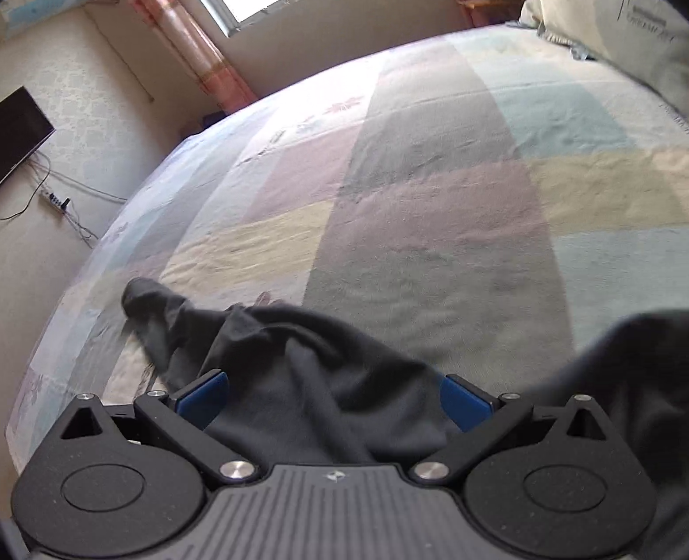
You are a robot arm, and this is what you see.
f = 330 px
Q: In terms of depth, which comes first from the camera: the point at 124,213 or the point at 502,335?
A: the point at 502,335
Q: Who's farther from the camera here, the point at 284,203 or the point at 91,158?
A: the point at 91,158
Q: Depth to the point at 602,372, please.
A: 0.141 m
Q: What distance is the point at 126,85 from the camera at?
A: 1.722 m
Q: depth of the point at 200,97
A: 2.117 m
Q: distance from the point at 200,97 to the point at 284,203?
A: 2.351 m
